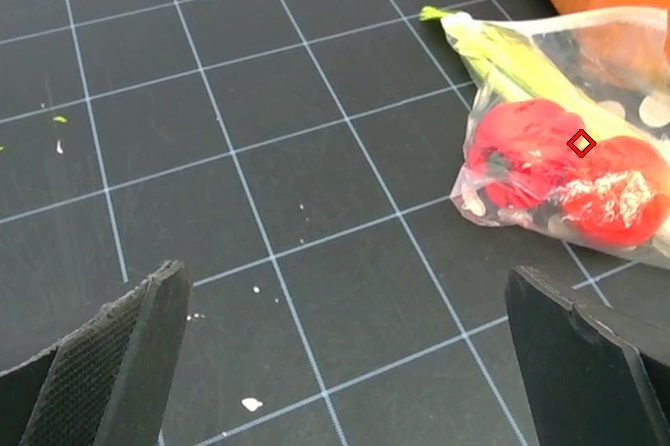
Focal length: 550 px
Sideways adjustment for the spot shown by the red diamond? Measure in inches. 6.5 to the right
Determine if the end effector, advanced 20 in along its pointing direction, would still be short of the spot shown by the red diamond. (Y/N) N.
